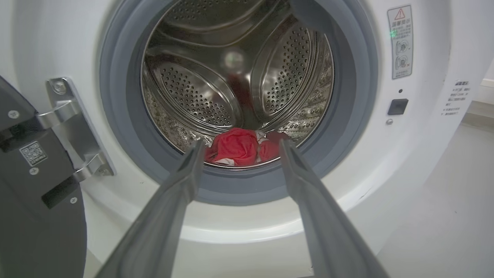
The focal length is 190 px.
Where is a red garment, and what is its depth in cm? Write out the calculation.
Position in the image: (236, 144)
Opposite edges: (212, 143), (257, 149)
Apparent size = sqrt((257 - 212)^2 + (149 - 143)^2) = 45 px
Actual size: about 10.8 cm
Depth = focal length * actual size / apparent size = 190 * 10.8 / 45 = 45.6 cm
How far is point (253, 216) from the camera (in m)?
0.350
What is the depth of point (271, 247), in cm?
37.4
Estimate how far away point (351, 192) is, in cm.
32.5
